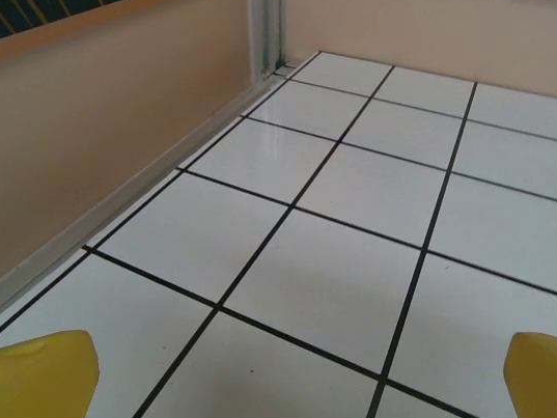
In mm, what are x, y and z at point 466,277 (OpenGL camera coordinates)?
(120, -44, -257)

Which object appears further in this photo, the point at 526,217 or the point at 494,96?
the point at 494,96

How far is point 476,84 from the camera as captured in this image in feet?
1.54

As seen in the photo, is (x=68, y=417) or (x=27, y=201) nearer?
(x=68, y=417)

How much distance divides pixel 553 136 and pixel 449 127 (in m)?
0.10

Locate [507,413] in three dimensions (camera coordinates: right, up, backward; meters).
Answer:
(0.111, -0.099, -0.194)

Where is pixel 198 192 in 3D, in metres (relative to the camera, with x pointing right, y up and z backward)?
(-0.062, 0.013, -0.323)

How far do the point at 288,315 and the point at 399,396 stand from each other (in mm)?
72

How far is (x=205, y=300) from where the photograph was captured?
247 mm

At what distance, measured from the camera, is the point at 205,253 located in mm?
275

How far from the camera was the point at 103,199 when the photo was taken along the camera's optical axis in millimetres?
363

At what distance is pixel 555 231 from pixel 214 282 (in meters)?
0.24

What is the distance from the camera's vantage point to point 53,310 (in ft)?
0.80

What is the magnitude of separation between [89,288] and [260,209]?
4.92 inches

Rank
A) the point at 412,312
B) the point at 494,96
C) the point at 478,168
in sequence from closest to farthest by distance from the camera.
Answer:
the point at 412,312 < the point at 478,168 < the point at 494,96

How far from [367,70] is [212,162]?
258 mm

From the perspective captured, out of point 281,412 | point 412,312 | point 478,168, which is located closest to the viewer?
point 281,412

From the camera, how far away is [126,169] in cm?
38.7

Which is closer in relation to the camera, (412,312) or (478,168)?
(412,312)

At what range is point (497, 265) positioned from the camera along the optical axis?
0.866 ft

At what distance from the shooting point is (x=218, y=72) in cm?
48.6

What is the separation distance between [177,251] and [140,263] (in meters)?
0.03

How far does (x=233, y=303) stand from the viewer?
245 millimetres
